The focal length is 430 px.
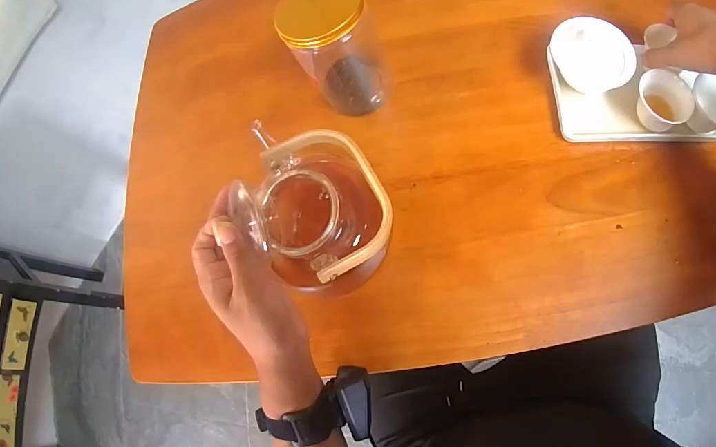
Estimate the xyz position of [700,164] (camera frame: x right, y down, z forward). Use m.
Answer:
(0.370, -0.069, 0.350)

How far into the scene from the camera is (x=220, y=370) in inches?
18.37

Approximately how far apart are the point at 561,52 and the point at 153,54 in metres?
0.614

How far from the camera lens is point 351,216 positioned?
0.407 meters

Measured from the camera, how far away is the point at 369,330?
422 millimetres

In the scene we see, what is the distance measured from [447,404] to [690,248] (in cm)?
37.0

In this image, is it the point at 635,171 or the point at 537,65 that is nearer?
the point at 635,171

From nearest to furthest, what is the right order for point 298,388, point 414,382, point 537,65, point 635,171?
point 298,388, point 635,171, point 537,65, point 414,382

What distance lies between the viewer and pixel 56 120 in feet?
3.444

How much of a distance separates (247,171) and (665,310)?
50.0 centimetres

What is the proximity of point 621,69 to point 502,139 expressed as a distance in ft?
0.498

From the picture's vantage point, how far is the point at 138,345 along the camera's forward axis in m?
0.499

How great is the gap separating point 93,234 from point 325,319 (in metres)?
1.470

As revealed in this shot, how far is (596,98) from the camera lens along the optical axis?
0.391 m

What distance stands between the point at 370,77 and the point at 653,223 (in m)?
0.352

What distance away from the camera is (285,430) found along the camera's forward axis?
32.8 centimetres

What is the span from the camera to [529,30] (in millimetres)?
444

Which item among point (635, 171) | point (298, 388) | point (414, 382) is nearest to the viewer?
point (298, 388)

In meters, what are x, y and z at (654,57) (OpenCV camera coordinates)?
(0.287, -0.169, 0.321)

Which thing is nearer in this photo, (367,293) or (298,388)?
(298,388)

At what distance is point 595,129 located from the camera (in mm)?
387

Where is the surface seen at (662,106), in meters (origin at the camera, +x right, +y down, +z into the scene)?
(0.318, -0.130, 0.354)
